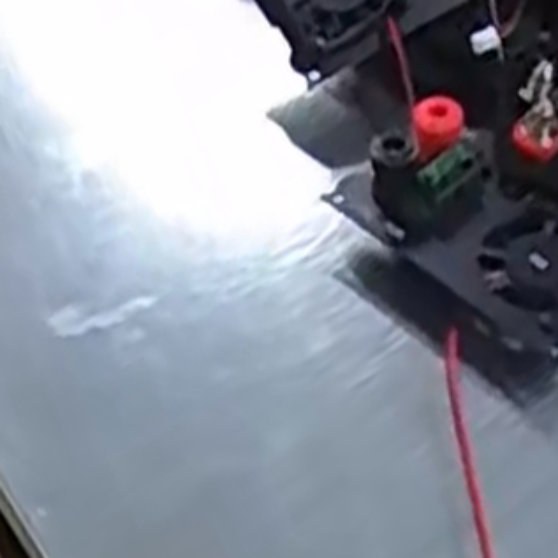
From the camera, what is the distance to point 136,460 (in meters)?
0.410

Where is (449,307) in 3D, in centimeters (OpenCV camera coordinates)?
(5.2, 0.8, 42.6)

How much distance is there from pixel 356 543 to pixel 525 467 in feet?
0.174

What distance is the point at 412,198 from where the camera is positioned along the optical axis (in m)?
0.420

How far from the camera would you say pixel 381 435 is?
0.400 metres

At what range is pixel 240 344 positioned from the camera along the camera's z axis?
0.432 metres

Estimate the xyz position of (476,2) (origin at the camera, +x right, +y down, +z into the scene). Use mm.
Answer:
(67, -94, 470)

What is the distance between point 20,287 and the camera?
448mm

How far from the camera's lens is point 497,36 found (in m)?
0.465

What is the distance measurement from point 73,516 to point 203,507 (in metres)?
0.038

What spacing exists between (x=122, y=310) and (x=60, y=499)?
64mm

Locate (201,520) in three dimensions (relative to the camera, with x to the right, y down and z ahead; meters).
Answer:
(-0.021, 0.065, 0.391)

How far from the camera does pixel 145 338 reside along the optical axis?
43.6 centimetres

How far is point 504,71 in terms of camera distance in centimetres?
45.8

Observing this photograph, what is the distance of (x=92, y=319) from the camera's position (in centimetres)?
44.0

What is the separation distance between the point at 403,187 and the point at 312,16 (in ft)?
0.252

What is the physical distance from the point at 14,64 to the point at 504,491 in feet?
0.828

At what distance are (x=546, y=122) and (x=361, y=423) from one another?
0.113 metres
